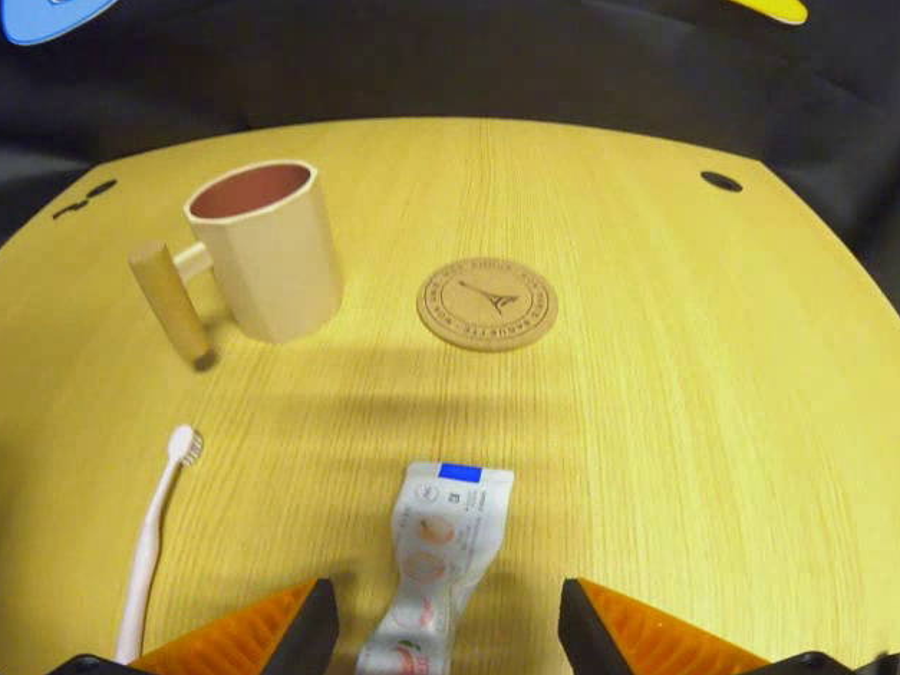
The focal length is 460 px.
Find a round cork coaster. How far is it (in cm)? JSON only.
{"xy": [487, 303], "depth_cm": 28.6}
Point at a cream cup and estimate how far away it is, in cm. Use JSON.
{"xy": [260, 246], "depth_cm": 21.4}
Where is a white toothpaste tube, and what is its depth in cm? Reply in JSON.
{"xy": [427, 608], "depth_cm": 15.4}
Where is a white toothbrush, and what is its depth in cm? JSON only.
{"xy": [151, 550], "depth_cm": 18.1}
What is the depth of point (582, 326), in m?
0.275
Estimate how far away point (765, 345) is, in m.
0.263
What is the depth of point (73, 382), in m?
0.259
